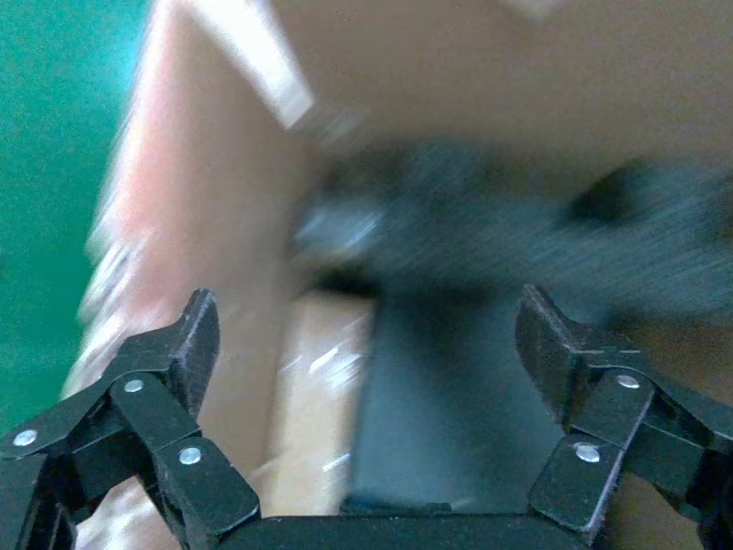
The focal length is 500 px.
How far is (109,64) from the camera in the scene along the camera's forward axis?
35.6cm

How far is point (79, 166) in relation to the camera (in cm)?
35.6

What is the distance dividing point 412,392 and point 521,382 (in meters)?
0.070

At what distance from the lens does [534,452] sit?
0.328 m

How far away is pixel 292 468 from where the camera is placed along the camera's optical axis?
1.099 ft

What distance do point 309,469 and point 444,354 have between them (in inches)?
4.73

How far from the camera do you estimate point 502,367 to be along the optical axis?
330mm

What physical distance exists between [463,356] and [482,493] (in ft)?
0.295

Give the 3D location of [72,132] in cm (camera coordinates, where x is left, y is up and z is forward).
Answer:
(21.9, 10.6, 35.7)

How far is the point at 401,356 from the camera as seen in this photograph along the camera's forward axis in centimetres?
33.4

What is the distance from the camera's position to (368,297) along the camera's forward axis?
33.5 cm

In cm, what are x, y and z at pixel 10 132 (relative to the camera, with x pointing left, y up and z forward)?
(27.0, 10.9, 36.0)

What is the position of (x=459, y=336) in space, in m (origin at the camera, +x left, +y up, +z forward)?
(-0.061, -0.040, 0.332)

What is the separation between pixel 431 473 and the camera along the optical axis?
13.06 inches

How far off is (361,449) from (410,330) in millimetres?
87

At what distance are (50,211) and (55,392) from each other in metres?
0.136

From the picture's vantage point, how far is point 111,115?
35.5cm

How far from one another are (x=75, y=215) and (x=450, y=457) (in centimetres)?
31.9
